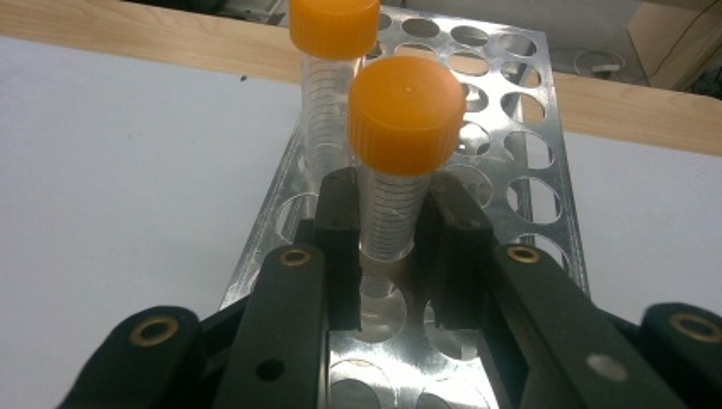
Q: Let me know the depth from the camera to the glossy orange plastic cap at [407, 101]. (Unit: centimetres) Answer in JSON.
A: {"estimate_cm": 5.6}
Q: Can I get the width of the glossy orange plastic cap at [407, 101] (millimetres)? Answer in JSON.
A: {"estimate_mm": 17}
